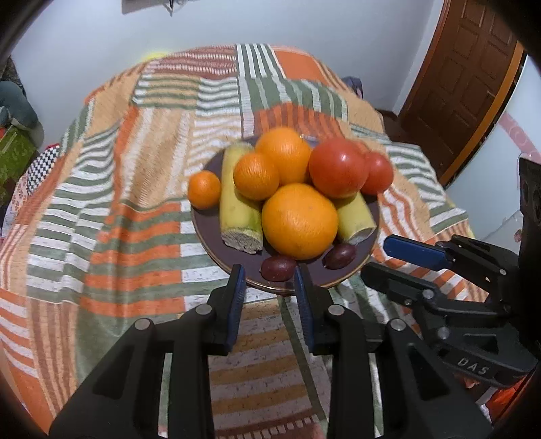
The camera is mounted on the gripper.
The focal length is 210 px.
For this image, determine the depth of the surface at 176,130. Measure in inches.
That's 10.3 in.
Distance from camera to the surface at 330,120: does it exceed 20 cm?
yes
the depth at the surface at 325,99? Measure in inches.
About 13.5 in.
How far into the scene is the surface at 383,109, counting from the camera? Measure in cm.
The camera is 167.7 cm from the surface at 383,109.
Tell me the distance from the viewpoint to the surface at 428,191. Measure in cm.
The depth is 25.5 cm.
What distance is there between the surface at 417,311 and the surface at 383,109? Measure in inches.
About 88.0 in apart.
